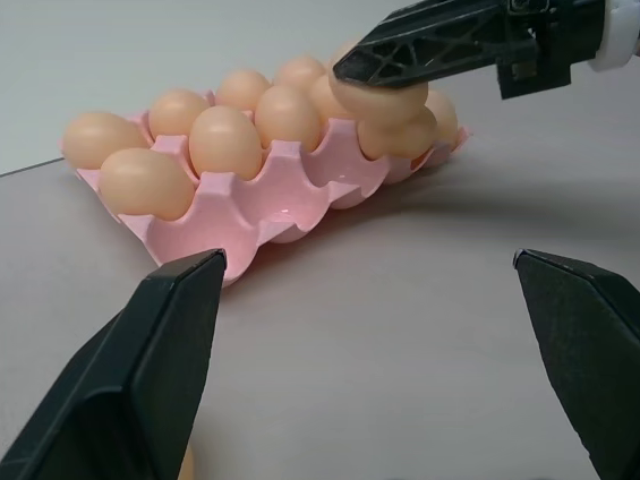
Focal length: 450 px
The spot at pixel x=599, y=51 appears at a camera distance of seven inches.
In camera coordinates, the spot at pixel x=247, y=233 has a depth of nine inches.
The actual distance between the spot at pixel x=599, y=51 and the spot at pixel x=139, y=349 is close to eight inches.
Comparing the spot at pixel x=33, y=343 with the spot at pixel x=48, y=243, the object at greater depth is the spot at pixel x=48, y=243.
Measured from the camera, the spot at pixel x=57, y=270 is eight inches away.
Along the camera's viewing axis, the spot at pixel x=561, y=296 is three inches out.
